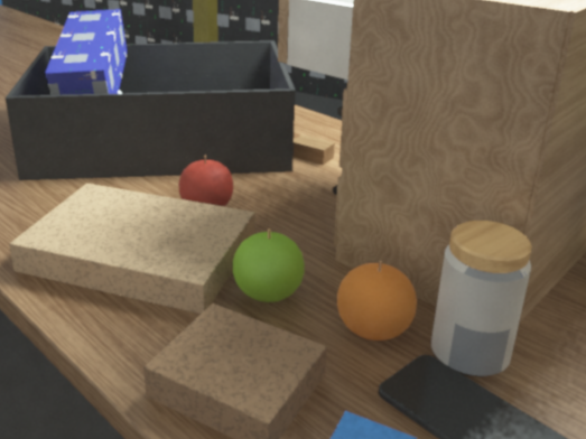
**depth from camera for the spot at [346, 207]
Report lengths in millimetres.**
711 millimeters

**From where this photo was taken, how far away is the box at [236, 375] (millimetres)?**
537 millimeters

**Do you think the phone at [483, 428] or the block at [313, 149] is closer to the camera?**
The phone

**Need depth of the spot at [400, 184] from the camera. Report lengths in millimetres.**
655 millimeters

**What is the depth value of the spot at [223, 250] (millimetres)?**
692 millimeters

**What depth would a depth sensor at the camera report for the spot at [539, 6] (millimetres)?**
515 millimeters

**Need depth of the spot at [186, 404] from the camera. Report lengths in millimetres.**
534 millimeters

